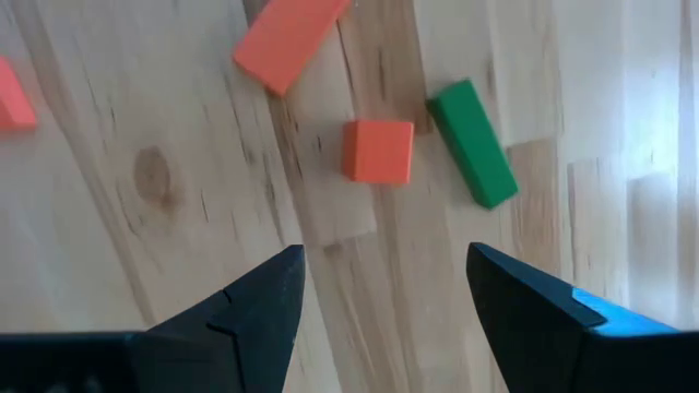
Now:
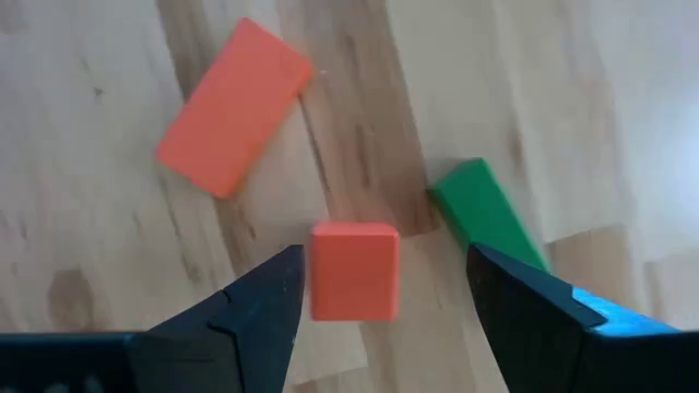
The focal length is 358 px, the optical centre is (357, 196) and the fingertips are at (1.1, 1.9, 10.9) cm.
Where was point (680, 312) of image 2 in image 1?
[586, 199]
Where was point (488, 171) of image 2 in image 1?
[474, 91]
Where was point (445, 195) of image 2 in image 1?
[441, 102]
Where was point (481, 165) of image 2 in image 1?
[469, 85]
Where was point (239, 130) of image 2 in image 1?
[298, 42]
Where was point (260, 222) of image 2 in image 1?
[303, 118]
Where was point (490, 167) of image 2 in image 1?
[475, 88]
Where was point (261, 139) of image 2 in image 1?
[311, 52]
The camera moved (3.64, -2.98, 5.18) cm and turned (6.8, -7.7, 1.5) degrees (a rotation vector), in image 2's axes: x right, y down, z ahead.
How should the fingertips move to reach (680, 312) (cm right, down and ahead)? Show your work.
In image 1: (586, 199)
Lens distortion: small
Without the rotation = (586, 199) rotated by (-6.8, 7.7, -1.5) degrees = (663, 237)
Parallax in y = 237 − 312 = -75 px
Pixels from centre = 237 − 196 = 41 px
Depth = (focal length × move down − pixels from centre × move ahead) / parallax = (358 × (-2.98) − 41 × 5.18) / (-75) = (-1066.84 − 212.38) / (-75) = -1279.22 / (-75) = 17.1 cm
Right of the camera ≈ 15.6 cm
Down from the camera ≈ 5.6 cm
Offset = (right, down, depth) − fingertips = (15.6, 5.6, 17.1) − (1.1, 1.9, 10.9) = (14.5, 3.7, 6.2) cm
Between the fingers? no
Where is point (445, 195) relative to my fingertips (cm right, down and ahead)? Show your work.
In image 1: (441, 102)
Lens distortion: small
Without the rotation = (441, 102) rotated by (-6.8, 7.7, -1.5) degrees = (489, 141)
Parallax in y = 141 − 195 = -54 px
Pixels from centre = 141 − 196 = -55 px
Depth = (focal length × move down − pixels from centre × move ahead) / parallax = (358 × (-2.98) − (-55) × 5.18) / (-54) = (-1066.84 − (-284.9)) / (-54) = -781.94 / (-54) = 14.5 cm
Right of the camera = (x − centre x) × depth / focal length = (445 − 357) × 14.5 / 358 = 3.6 cm
Down from the camera = (y − centre y) × depth / focal length = (195 − 196) × 14.5 / 358 = 0.0 cm
Offset = (right, down, depth) − fingertips = (3.6, 0.0, 14.5) − (1.1, 1.9, 10.9) = (2.5, -1.9, 3.6) cm
Between the fingers? no
